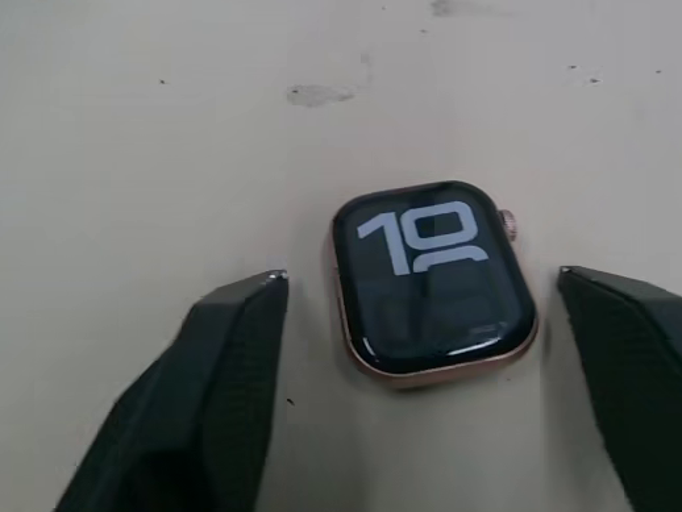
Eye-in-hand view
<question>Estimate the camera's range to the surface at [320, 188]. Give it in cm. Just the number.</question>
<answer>11.8</answer>
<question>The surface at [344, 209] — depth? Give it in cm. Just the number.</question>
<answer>10.7</answer>
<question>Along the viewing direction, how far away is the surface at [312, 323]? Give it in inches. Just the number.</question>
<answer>4.0</answer>
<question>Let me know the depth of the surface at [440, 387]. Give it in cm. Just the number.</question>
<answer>9.3</answer>
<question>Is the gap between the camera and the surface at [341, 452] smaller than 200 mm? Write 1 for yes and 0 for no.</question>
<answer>1</answer>
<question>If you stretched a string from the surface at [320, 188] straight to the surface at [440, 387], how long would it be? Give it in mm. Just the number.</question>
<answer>51</answer>
